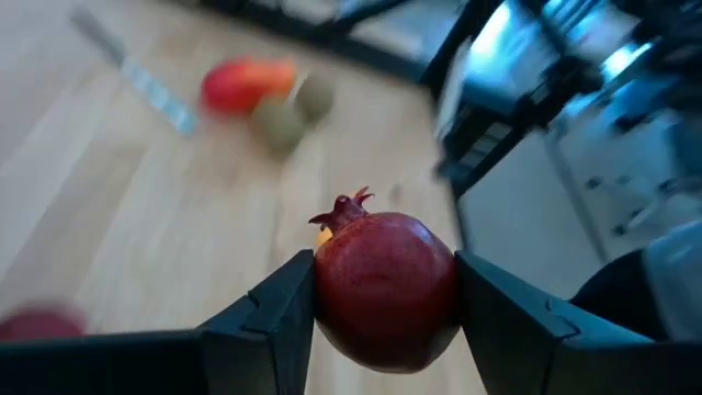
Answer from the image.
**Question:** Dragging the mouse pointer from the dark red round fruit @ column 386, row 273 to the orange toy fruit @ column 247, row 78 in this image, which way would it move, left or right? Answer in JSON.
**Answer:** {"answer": "left"}

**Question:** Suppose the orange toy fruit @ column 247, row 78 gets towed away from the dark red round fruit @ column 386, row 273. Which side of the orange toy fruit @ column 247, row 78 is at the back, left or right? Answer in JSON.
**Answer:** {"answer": "right"}

